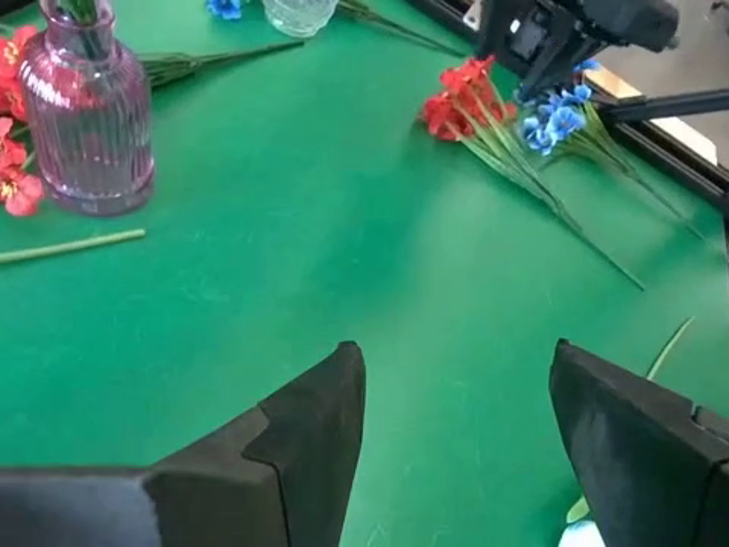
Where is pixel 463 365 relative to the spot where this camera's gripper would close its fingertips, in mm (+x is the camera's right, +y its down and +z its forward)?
(53, 49, 257)

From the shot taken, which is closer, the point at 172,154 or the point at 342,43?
the point at 172,154

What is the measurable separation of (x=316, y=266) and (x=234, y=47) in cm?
23.4

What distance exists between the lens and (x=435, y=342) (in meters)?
0.37

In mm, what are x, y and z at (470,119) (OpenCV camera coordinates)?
(104, -151, 474)

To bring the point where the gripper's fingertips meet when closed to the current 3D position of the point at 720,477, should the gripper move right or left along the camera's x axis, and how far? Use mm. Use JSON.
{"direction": "right", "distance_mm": 18}

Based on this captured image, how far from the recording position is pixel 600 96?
614 millimetres

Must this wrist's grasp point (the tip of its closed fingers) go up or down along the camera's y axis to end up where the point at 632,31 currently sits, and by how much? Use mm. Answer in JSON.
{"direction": "up", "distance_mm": 170}

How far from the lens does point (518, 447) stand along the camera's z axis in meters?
0.34

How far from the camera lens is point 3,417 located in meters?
0.27

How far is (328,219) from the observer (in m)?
0.39

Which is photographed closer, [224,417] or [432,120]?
[224,417]

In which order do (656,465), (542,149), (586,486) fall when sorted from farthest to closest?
(542,149) > (586,486) > (656,465)

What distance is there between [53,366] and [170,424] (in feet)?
0.23

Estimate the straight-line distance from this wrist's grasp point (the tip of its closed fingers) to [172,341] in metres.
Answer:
0.24

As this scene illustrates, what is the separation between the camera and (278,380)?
31.7 cm

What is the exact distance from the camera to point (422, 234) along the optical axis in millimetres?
418

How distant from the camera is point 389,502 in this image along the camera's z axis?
29.9 centimetres

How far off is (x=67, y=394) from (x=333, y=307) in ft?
0.53

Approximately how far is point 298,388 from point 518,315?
1.164 ft

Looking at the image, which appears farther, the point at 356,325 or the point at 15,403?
the point at 356,325

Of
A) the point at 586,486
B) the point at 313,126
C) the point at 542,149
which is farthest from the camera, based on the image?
the point at 542,149

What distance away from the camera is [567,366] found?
9.3 centimetres

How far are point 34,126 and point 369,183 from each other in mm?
232

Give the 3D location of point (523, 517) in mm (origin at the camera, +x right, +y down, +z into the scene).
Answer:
(107, 164, 319)

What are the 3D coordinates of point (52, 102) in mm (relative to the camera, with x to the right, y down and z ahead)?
(-158, -87, 267)

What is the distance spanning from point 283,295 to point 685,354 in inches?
15.40
